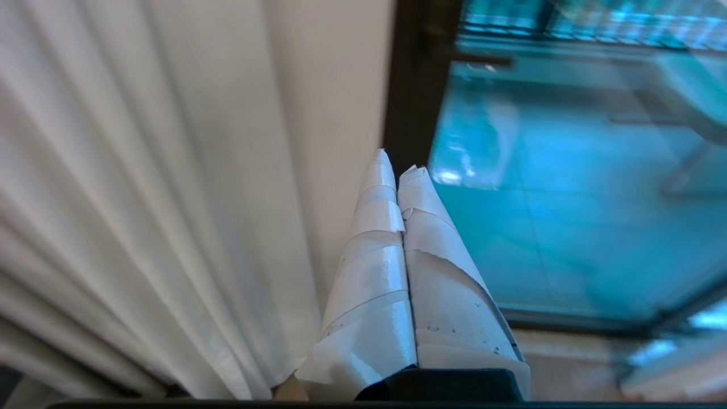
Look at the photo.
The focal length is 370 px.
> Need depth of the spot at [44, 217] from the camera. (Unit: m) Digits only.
0.408
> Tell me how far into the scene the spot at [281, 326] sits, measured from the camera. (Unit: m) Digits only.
1.046
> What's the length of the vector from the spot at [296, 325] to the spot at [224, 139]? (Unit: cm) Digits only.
67.3
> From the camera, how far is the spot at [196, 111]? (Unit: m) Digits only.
0.509
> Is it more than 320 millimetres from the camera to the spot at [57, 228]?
yes
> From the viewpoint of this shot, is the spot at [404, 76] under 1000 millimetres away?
yes
